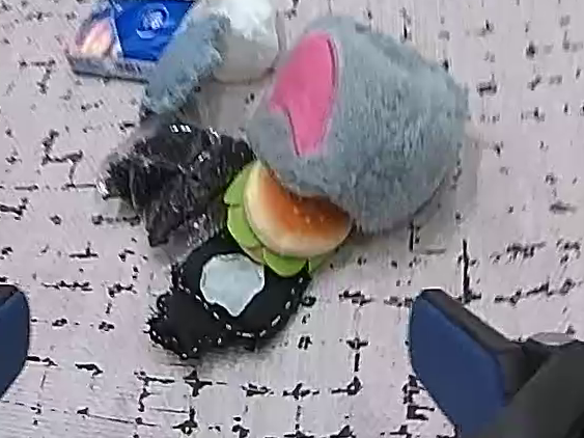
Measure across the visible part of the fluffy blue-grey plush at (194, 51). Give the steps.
Real size: about 6.3 cm
Edge pixels: (152, 114), (219, 15)
Apparent size = sqrt((219 - 152)^2 + (114 - 15)^2) = 120 px
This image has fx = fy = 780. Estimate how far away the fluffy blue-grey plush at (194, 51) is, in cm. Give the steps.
Distance = focal length * real size / apparent size = 780 * 6.3 / 120 = 41.0 cm
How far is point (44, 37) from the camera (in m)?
0.502
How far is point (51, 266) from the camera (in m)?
0.364
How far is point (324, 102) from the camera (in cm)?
30.7
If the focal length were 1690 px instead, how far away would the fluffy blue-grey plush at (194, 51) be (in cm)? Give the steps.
Distance = focal length * real size / apparent size = 1690 * 6.3 / 120 = 88.7 cm
